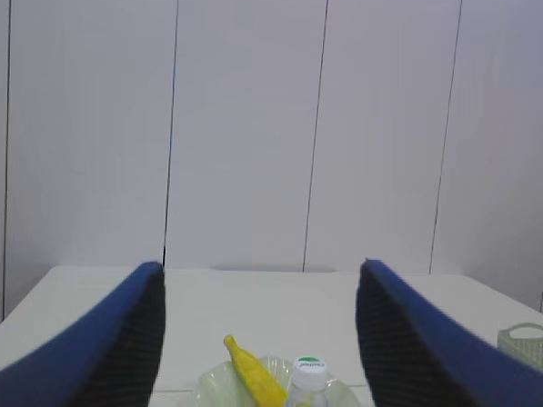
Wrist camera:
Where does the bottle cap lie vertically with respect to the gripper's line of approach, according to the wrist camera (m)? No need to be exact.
0.23m down.
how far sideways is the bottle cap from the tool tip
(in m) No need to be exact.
0.05m right.
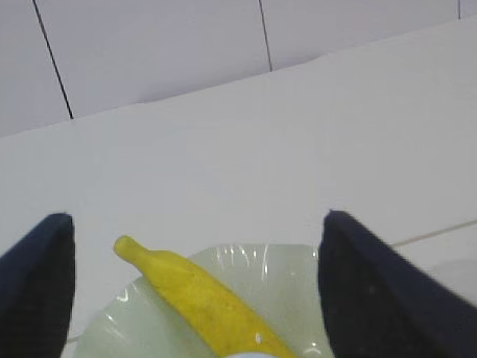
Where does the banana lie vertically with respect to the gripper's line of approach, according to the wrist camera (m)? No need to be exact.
0.18m down.
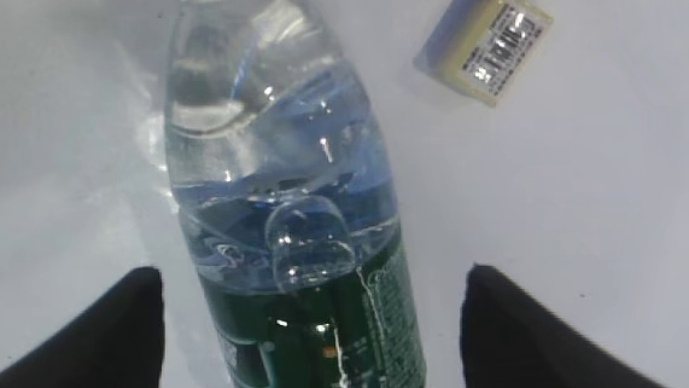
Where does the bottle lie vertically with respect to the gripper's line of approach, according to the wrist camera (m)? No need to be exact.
0.02m up.
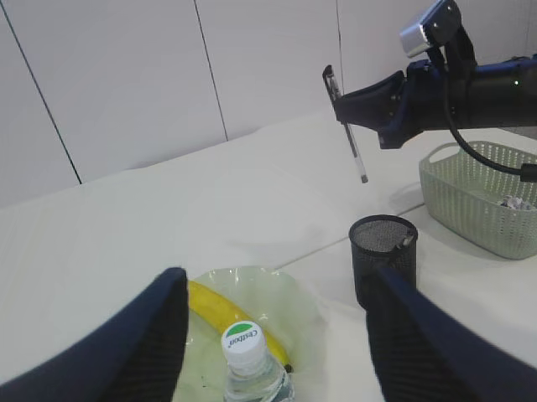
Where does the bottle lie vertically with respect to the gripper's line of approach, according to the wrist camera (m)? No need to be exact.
0.18m down.
